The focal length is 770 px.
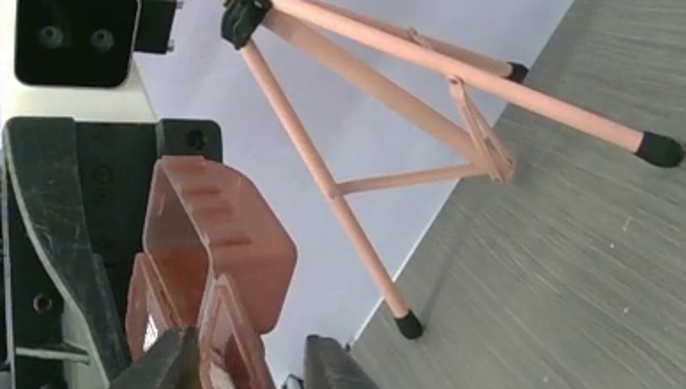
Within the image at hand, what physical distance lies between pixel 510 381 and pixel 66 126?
1.358 ft

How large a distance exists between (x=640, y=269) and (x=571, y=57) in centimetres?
25.5

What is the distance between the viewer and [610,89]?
0.633 metres

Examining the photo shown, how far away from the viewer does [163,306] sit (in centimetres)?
17.0

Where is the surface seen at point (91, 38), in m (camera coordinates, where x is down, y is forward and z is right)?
(-0.056, 0.269, -0.090)

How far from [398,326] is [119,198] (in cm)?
47.1

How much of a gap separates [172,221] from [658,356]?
1.235 feet

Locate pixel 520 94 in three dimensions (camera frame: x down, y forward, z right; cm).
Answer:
(-6.6, 54.1, 11.8)

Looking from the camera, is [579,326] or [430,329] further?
[430,329]

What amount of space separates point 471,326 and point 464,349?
0.020 meters

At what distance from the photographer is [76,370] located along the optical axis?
0.231 metres

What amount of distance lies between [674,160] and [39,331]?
1.420 ft

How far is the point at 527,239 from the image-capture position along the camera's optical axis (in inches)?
24.81

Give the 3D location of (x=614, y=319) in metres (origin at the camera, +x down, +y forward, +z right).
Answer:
(0.081, 0.508, 0.174)

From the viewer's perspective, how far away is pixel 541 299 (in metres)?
0.579

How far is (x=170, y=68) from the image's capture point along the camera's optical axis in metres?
0.765

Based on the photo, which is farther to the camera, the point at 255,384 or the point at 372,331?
the point at 372,331

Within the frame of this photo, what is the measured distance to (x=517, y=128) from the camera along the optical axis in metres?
0.728

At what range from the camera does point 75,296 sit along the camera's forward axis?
0.209 meters

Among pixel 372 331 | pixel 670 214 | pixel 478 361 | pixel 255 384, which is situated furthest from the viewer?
pixel 372 331

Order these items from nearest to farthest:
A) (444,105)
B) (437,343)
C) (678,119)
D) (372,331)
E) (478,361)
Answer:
(678,119)
(478,361)
(437,343)
(372,331)
(444,105)

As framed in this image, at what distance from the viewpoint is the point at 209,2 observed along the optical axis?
2.479 feet
